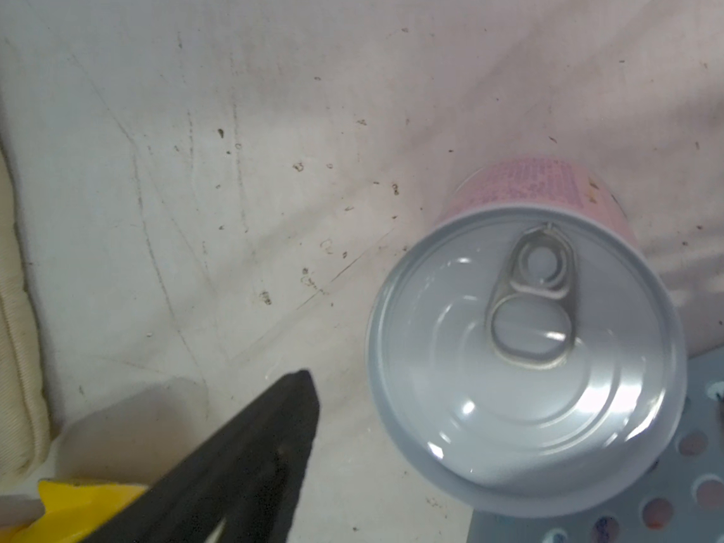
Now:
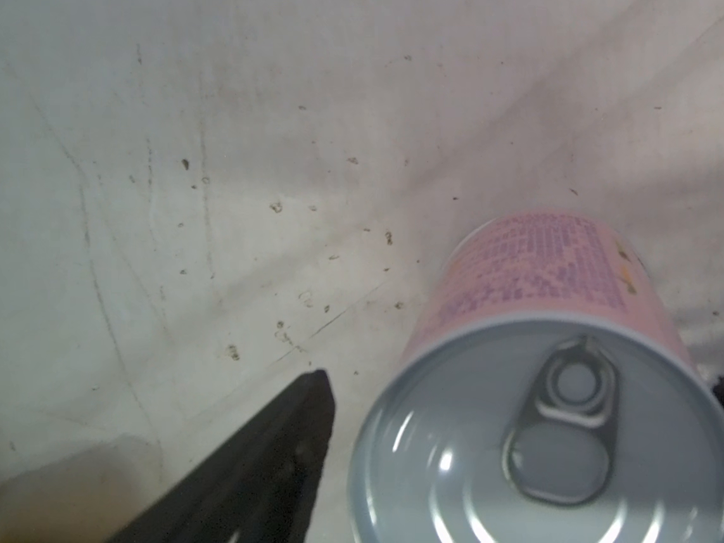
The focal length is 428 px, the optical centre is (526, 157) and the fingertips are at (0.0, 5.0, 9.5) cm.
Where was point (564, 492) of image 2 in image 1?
[538, 354]
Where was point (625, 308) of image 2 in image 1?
[582, 206]
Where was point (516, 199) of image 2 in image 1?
[503, 148]
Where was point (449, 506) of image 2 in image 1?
[446, 372]
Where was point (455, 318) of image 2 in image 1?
[443, 220]
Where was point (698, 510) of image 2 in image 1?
[647, 356]
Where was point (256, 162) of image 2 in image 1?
[280, 128]
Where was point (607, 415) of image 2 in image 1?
[568, 288]
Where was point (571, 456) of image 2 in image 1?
[541, 324]
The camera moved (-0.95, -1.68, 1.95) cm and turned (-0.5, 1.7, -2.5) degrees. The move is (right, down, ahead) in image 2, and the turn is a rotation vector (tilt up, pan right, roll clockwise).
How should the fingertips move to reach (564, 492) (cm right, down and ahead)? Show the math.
In image 1: (538, 354)
Lens distortion: small
Corrected for the turn = (538, 354) rotated by (0.5, -1.7, 2.5) degrees = (517, 350)
Disparity in y = 350 - 492 = -142 px
Pixels from centre = 350 - 157 = 193 px
Depth = (focal length × move down - pixels from centre × move ahead) / disparity = (428 × (-1.68) - 193 × 1.95) / (-142) = (-719.04 - 376.35) / (-142) = -1095.39 / (-142) = 7.7 cm
Right of the camera ≈ 0.7 cm
Down from the camera ≈ 5.7 cm
Offset = (right, down, depth) - fingertips = (0.7, 5.7, 7.7) - (0.0, 5.0, 9.5) = (0.7, 0.7, -1.8) cm
Would closing now pinch that exact spot? yes
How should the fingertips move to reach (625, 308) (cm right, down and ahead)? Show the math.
In image 1: (582, 206)
Lens distortion: small
Corrected for the turn = (582, 206) rotated by (0.5, -1.7, 2.5) degrees = (567, 204)
Disparity in y = 204 - 308 = -104 px
Pixels from centre = 204 - 157 = 47 px
Depth = (focal length × move down - pixels from centre × move ahead) / disparity = (428 × (-1.68) - 47 × 1.95) / (-104) = (-719.04 - 91.65) / (-104) = -810.69 / (-104) = 7.8 cm
Right of the camera ≈ 1.8 cm
Down from the camera ≈ 2.6 cm
Offset = (right, down, depth) - fingertips = (1.8, 2.6, 7.8) - (0.0, 5.0, 9.5) = (1.8, -2.4, -1.7) cm
Would closing now pinch that exact spot? no
